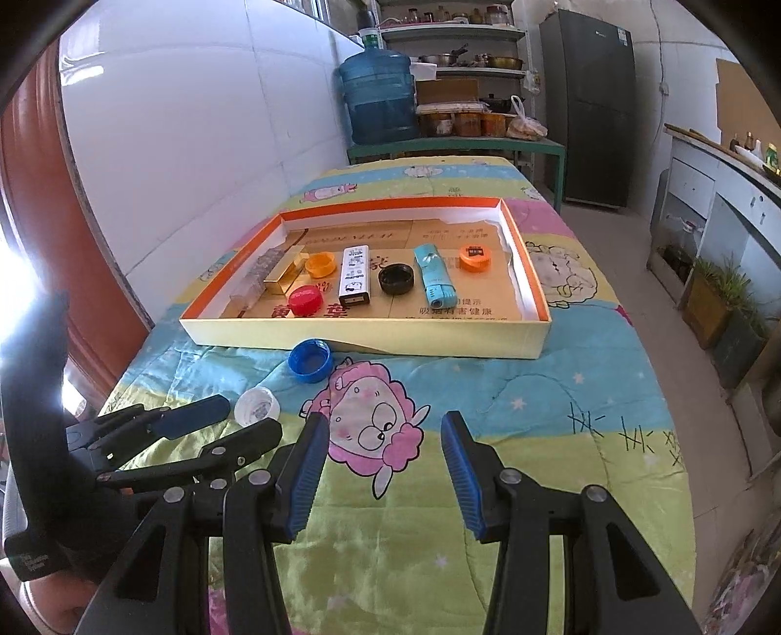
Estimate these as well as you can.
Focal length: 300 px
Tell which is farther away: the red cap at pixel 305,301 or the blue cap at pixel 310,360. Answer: the red cap
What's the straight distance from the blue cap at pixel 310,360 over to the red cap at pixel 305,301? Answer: approx. 6.4 centimeters
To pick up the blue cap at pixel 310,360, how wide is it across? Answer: approx. 3.0 centimeters
